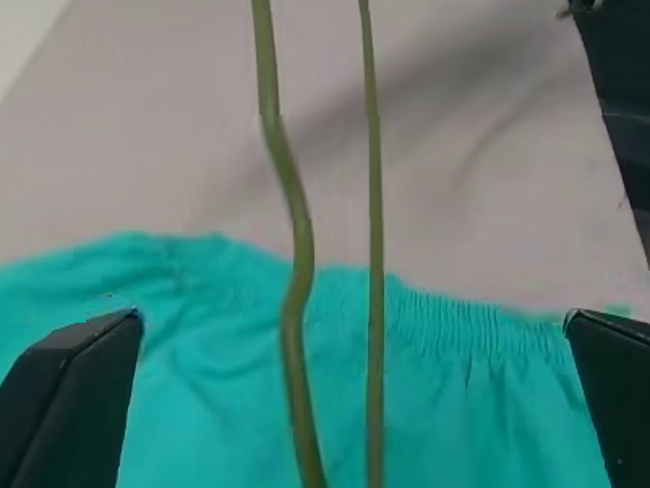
**the depth at the point at (98, 427)?
Options: 1.6 in | 0.8 in | 0.4 in | 3.1 in**
3.1 in

**depth of the point at (12, 406)
Options: 1.8 in | 1.3 in | 2.6 in | 3.8 in**
2.6 in

**What's the camera depth reading for the point at (21, 195)?
Options: 13.4 in | 27.2 in | 6.6 in**
13.4 in

**Give an estimate of the distance between the point at (234, 200) and the point at (98, 427).
Options: 5.8 in | 19.3 in | 10.6 in**
10.6 in

